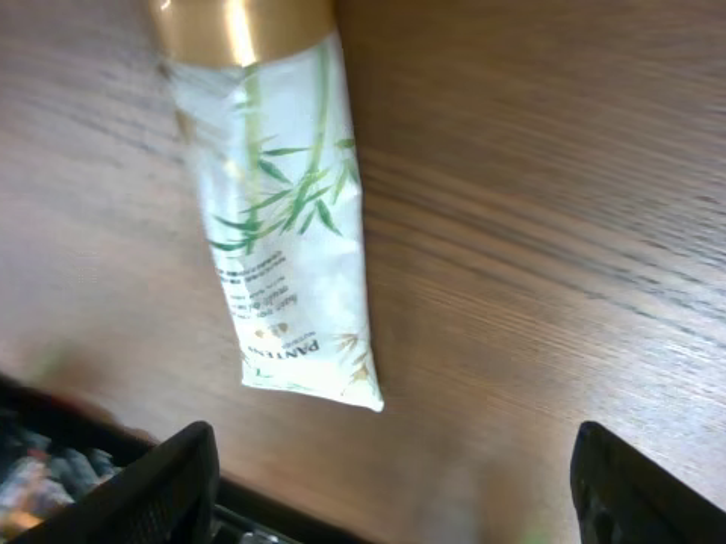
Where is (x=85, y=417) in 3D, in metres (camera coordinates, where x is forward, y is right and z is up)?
(0.475, -0.262, -0.138)

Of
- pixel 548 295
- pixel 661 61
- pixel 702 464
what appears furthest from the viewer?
pixel 702 464

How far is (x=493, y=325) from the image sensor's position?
201 mm

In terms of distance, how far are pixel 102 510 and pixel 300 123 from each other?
0.371 feet

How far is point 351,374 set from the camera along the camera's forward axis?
9.09 inches

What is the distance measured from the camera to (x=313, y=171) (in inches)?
6.27

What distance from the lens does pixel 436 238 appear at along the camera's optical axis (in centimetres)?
18.5

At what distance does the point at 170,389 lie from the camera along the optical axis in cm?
36.3

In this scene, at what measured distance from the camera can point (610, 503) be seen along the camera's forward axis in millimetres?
78

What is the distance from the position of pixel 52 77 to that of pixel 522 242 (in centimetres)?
20.7

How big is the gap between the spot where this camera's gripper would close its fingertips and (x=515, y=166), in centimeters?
10.2

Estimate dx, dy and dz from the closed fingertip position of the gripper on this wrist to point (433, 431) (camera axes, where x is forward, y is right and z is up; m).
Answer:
(0.170, 0.034, -0.052)

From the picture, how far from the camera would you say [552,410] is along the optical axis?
0.218 m

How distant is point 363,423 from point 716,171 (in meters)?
0.218

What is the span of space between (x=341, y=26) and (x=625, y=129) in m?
0.090

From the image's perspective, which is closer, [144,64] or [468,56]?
[468,56]

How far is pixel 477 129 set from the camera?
15.3cm

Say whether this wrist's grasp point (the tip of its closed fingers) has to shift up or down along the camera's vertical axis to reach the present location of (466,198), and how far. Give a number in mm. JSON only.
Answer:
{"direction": "up", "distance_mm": 60}

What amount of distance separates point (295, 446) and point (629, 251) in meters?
0.260

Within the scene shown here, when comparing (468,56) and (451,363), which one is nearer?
(468,56)

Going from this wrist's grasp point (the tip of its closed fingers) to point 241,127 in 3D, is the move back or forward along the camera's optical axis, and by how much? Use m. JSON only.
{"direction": "forward", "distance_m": 0.051}

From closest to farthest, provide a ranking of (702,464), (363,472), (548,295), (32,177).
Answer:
(548,295), (702,464), (32,177), (363,472)

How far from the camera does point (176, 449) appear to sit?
0.276 ft

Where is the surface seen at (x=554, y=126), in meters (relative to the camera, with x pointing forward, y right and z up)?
(0.143, 0.057, 0.044)

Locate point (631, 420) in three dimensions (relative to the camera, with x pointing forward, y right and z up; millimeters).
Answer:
(203, 114, -63)

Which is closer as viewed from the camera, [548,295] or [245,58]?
[245,58]
